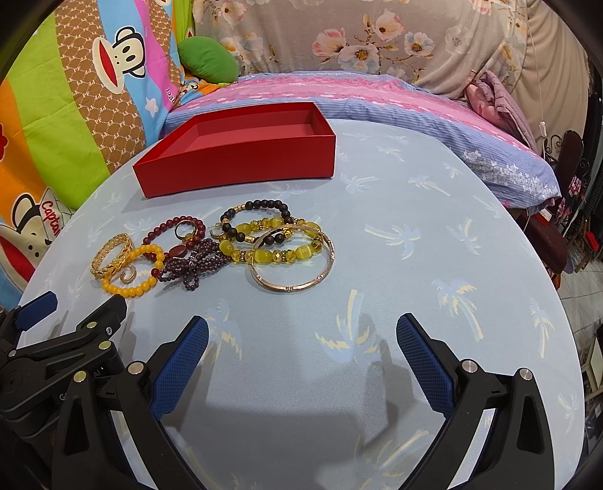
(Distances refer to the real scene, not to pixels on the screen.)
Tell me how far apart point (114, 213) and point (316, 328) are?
0.30 metres

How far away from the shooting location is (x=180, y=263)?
15.8 centimetres

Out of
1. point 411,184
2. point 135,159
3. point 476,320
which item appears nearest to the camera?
point 476,320

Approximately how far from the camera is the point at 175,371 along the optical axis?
7.3 cm

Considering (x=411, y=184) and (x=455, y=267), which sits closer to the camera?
(x=455, y=267)

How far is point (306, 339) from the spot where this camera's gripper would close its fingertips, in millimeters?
15

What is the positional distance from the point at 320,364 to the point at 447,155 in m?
0.41

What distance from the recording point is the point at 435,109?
0.55m

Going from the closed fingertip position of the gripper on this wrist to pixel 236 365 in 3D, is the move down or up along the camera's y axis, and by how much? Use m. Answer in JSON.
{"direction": "down", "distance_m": 0.029}

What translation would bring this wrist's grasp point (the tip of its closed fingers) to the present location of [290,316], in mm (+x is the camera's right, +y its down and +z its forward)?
(-9, 3, 15)

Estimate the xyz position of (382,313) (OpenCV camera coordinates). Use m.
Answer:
(0.052, 0.039, 0.142)

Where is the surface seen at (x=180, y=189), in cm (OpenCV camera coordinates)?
(-14.7, -7.7, 24.7)

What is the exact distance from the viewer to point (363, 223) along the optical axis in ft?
0.67

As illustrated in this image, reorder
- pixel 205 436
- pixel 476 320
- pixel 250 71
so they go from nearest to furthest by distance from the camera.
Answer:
pixel 205 436 → pixel 476 320 → pixel 250 71

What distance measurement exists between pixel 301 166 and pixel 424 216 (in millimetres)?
139

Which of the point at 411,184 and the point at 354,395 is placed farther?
the point at 411,184

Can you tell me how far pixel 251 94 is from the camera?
568 millimetres

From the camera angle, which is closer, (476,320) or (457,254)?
(476,320)

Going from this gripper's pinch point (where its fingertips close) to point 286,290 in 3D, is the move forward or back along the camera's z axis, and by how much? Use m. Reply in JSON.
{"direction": "forward", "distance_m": 0.026}

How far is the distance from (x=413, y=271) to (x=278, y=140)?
17.5 centimetres

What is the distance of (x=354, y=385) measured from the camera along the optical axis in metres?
0.11

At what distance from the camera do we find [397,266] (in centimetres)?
16.8

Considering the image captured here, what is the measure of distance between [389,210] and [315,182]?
0.09 metres

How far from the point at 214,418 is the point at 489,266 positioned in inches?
9.51

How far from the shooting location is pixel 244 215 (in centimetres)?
21.5

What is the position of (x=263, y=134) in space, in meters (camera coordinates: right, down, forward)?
(-0.071, -0.214, 0.378)

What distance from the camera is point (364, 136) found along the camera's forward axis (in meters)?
0.36
